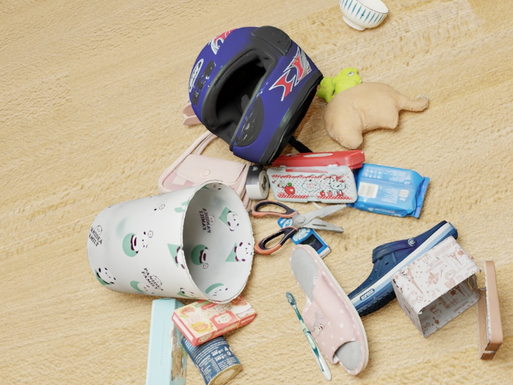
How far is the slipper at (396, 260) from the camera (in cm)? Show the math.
Edges: (355, 309), (447, 221)
Physical size across the line of sight ≈ 23.5 cm
Apparent size = √((447 - 355)² + (309 - 221)²) = 127 px
Focal length ≈ 570 px
Distance from the camera = focal length · physical size / apparent size = 570 · 23.5 / 127 = 105.5 cm
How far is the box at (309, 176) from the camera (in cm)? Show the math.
Edges: (268, 167), (359, 167)
Physical size across the line of sight ≈ 18.7 cm
Apparent size = 359 - 268 = 91 px
Distance from the camera = focal length · physical size / apparent size = 570 · 18.7 / 91 = 117.1 cm
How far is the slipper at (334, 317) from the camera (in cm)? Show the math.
Edges: (294, 248), (360, 372)
Physical size across the line of sight ≈ 26.0 cm
Apparent size = √((360 - 294)² + (372 - 248)²) = 140 px
Distance from the camera = focal length · physical size / apparent size = 570 · 26.0 / 140 = 105.9 cm
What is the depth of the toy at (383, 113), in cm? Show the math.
Edges: (338, 143), (427, 98)
Physical size across the line of sight ≈ 21.2 cm
Apparent size = √((427 - 338)² + (143 - 98)²) = 100 px
Distance from the camera = focal length · physical size / apparent size = 570 · 21.2 / 100 = 120.8 cm
